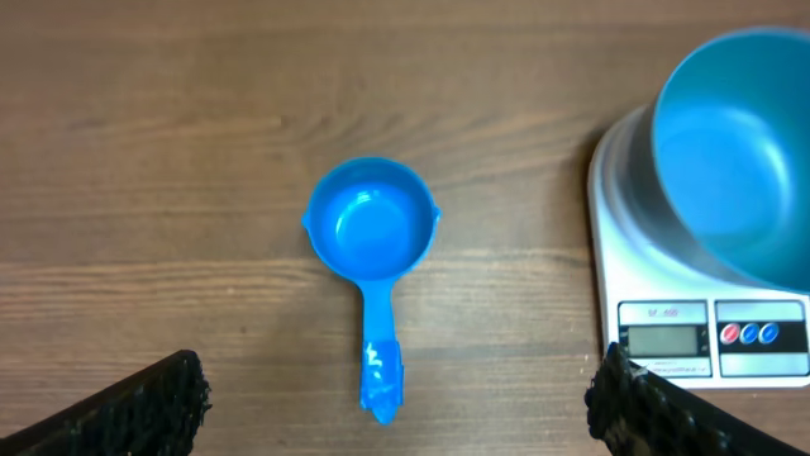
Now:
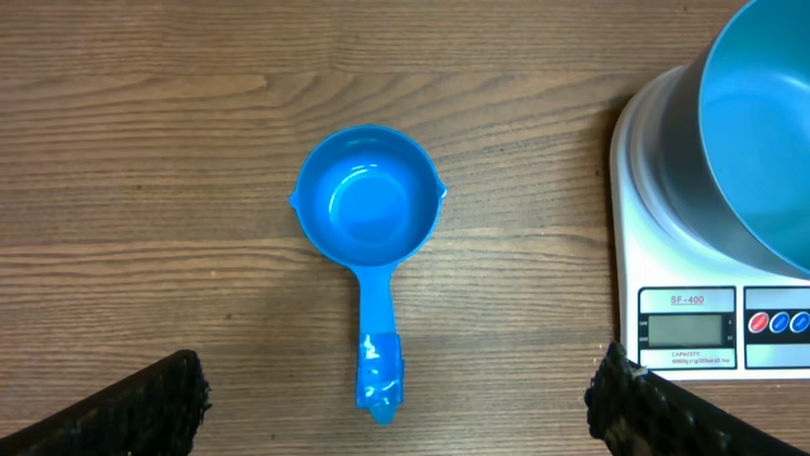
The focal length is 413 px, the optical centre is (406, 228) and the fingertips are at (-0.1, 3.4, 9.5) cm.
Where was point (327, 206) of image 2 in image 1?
[335, 227]
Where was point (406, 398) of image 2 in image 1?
[407, 405]
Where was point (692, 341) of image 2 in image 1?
[670, 351]
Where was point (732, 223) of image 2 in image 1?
[689, 238]
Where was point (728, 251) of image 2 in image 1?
[696, 267]
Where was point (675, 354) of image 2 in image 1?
[654, 363]
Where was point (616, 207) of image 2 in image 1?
[595, 228]
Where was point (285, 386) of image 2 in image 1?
[294, 395]
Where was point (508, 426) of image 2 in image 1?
[501, 433]
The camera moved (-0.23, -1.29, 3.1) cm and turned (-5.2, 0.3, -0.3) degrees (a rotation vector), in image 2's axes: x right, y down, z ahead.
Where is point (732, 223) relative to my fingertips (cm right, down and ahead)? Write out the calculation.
Same point in image 1: (689, 238)
Lens distortion: small
Corrected for the turn = (689, 238) rotated by (5.2, -0.3, 0.3) degrees = (686, 202)
Shift in x = 686 - 732 = -46 px
Pixels from centre = 686 - 406 = 280 px
Depth = (focal length × move right - pixels from centre × move ahead) / shift = (413 × (-0.23) - 280 × 3.1) / (-46) = (-94.99 - 868) / (-46) = -962.99 / (-46) = 20.9 cm
Right of the camera ≈ 16.7 cm
Down from the camera ≈ -0.3 cm
From the fingertips = (right, down, depth) - fingertips = (16.7, -0.3, 20.9) - (-0.1, 3.4, 9.5) = (16.8, -3.7, 11.4) cm
Would closing now pinch that exact spot? no
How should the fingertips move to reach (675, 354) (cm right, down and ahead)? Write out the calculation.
Same point in image 1: (654, 363)
Lens distortion: small
Corrected for the turn = (654, 363) rotated by (5.2, -0.3, 0.3) degrees = (644, 323)
Shift in x = 644 - 675 = -31 px
Pixels from centre = 644 - 406 = 238 px
Depth = (focal length × move right - pixels from centre × move ahead) / shift = (413 × (-0.23) - 238 × 3.1) / (-31) = (-94.99 - 737.8) / (-31) = -832.79 / (-31) = 26.9 cm
Right of the camera ≈ 17.7 cm
Down from the camera ≈ 8.3 cm
From the fingertips = (right, down, depth) - fingertips = (17.7, 8.3, 26.9) - (-0.1, 3.4, 9.5) = (17.8, 4.9, 17.4) cm
Would closing now pinch that exact spot? no
